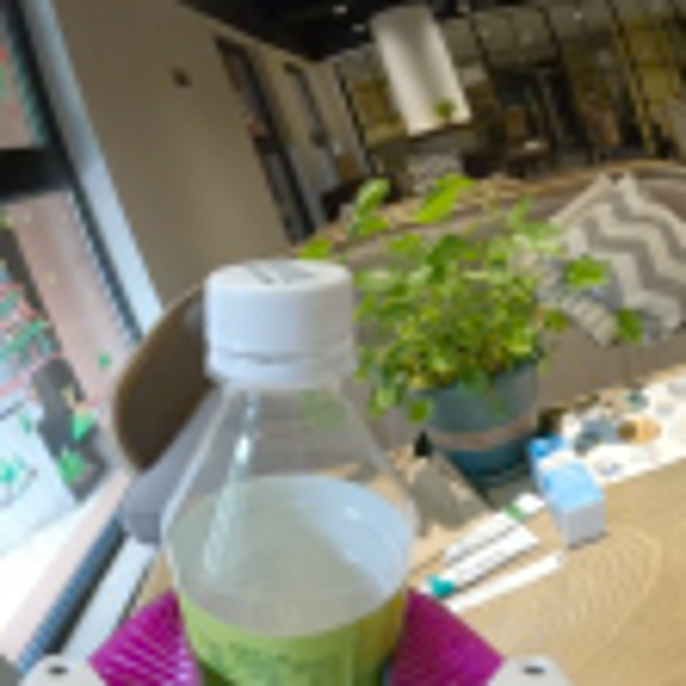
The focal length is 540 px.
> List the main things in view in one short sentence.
A clear bottle with a white cap, a potted plant, a small blue and white box, a table, a chair, a cushion and a hanging lamp are in view.
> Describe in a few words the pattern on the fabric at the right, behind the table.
grey and white zigzags
> For this image, determine the depth of the potted green plant at (466, 299). I need it in m. Roughly is fine.
0.46 metres
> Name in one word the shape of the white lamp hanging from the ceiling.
cylinder
> Where along the depth axis is the spot at (639, 256), counting from the camera (m)? Roughly is fine.
1.17 metres
